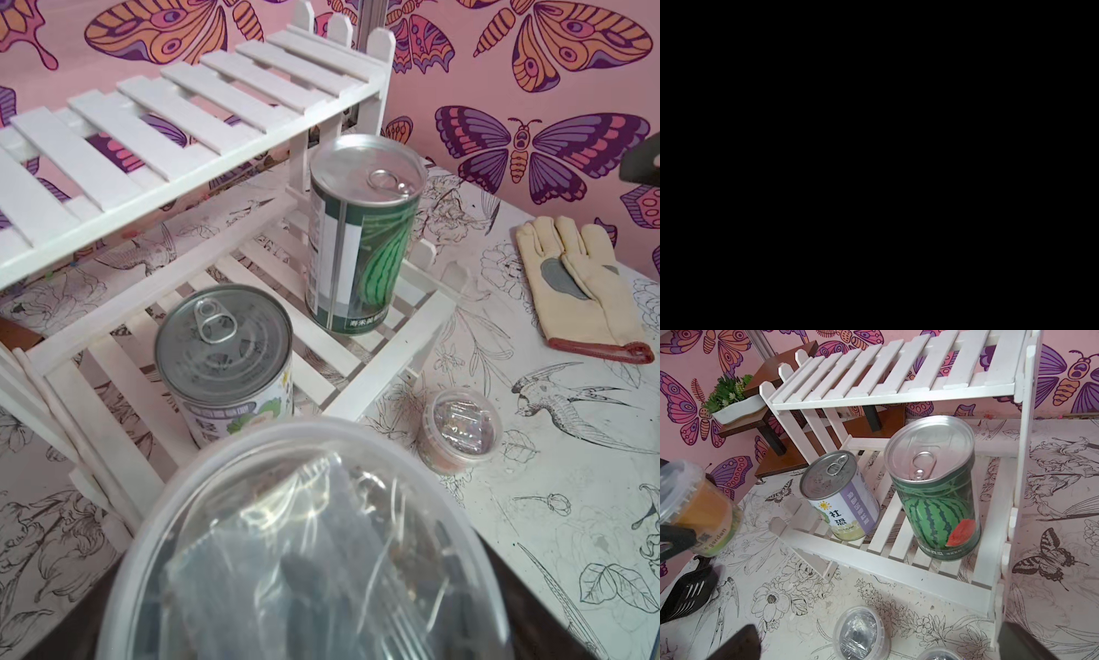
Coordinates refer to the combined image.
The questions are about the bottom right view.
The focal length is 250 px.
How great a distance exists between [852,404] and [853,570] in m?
0.294

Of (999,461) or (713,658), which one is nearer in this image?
(713,658)

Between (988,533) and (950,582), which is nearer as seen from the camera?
(950,582)

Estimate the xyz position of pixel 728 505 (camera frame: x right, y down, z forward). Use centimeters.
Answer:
(-14.0, 0.9, 23.1)

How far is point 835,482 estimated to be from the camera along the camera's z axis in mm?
283

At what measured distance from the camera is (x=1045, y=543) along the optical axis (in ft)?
1.213

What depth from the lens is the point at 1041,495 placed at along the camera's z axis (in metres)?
0.418

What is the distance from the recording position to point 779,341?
76.2cm

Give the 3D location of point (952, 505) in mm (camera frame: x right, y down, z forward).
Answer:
(60, 8, 204)

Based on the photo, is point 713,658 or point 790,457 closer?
point 713,658

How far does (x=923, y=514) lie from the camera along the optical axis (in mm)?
215

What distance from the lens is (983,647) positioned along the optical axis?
319 mm

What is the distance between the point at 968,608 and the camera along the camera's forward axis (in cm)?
22.4

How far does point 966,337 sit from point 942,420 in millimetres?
91

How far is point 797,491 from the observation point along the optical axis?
0.662 meters

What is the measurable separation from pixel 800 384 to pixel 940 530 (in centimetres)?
24.6

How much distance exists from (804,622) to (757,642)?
1.223ft
